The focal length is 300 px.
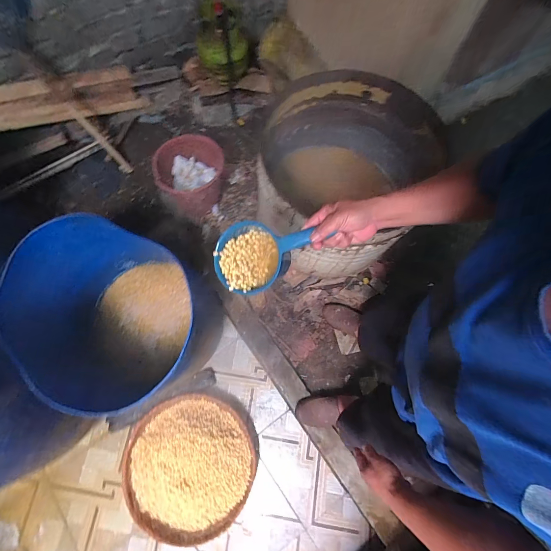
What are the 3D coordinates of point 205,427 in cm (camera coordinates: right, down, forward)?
(-29.5, 64.4, 127.2)

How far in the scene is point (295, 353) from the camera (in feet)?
4.337

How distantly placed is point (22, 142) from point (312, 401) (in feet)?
5.754

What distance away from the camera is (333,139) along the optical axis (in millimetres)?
1222

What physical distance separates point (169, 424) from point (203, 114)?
5.079ft

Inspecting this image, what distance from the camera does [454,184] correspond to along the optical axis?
1.450ft

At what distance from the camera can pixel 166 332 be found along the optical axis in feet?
4.500

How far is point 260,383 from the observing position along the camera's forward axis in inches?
55.53

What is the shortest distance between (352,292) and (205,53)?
1.329 metres

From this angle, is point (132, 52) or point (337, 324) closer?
point (337, 324)

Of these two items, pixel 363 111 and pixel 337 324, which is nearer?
pixel 363 111

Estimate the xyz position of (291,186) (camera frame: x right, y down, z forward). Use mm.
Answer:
(78, -420, 1421)

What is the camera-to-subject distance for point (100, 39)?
136.5cm

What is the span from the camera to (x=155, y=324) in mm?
1386

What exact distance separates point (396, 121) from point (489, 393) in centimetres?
112.0

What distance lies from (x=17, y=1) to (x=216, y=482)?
1.978m

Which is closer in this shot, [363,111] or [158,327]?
[363,111]

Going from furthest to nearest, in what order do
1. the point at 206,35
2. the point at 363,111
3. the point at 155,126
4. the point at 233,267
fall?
the point at 155,126, the point at 206,35, the point at 363,111, the point at 233,267

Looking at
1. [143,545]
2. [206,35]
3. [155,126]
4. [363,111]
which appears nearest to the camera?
[363,111]

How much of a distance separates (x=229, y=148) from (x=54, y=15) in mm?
833

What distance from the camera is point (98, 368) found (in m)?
1.235

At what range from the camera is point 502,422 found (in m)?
0.239

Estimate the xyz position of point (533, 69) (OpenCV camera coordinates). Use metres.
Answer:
(1.392, -1.109, 1.626)
